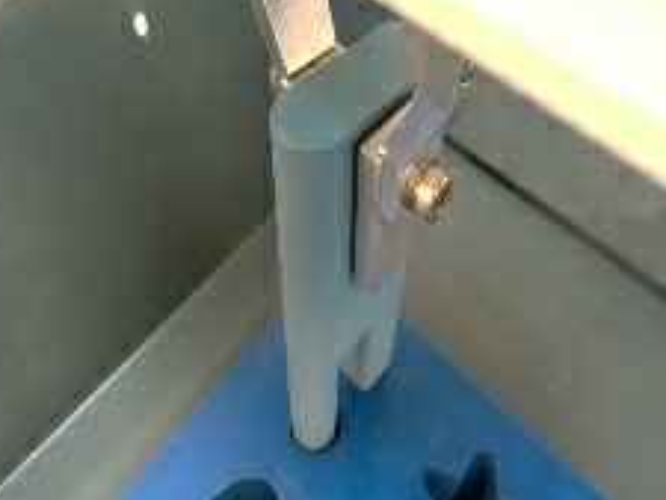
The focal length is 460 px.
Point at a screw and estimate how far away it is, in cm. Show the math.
Pixel: (427, 190)
Edges: (406, 175), (445, 201)
Size in pixels = sqrt((445 - 406)^2 + (201 - 175)^2) = 47 px
True size: about 1.0 cm
Distance from the camera = focal length * true size / size in pixels = 460 * 1.0 / 47 = 9.8 cm
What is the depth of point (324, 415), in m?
0.180
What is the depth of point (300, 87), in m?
0.115
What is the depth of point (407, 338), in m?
0.221
